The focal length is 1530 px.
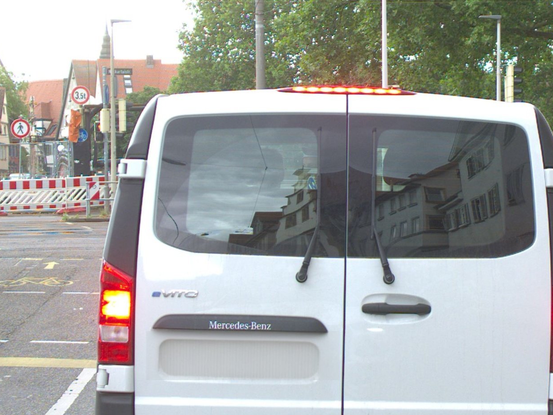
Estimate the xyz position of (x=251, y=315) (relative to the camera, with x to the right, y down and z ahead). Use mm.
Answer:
(-82, 360, 5141)

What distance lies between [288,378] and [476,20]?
38.6 metres

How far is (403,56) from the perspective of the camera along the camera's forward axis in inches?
1953

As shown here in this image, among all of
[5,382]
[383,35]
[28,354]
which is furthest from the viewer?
[383,35]

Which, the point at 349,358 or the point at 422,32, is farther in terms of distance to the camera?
the point at 422,32

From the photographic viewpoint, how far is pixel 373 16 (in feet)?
146

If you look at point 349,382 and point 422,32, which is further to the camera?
point 422,32

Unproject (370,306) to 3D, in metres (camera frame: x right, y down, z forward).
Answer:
(0.32, 0.33, 5.15)

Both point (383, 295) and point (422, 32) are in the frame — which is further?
point (422, 32)

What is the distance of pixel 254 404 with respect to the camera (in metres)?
5.14

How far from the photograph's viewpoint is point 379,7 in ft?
144

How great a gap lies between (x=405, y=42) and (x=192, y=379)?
148 feet

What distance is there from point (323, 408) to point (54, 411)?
5628 mm

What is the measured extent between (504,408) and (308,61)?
43500 millimetres

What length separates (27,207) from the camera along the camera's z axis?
46.7m

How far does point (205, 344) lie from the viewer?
514 centimetres

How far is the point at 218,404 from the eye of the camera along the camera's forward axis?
5135 millimetres

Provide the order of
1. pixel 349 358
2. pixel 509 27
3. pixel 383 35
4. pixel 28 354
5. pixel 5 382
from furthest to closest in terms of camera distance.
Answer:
pixel 509 27 → pixel 383 35 → pixel 28 354 → pixel 5 382 → pixel 349 358

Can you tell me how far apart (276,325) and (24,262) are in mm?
22342

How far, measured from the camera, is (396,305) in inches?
203

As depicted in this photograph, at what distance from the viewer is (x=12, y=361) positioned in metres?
13.1

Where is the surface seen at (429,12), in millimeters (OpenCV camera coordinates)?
(4174, -5291, 41663)

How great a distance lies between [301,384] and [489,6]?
1480 inches
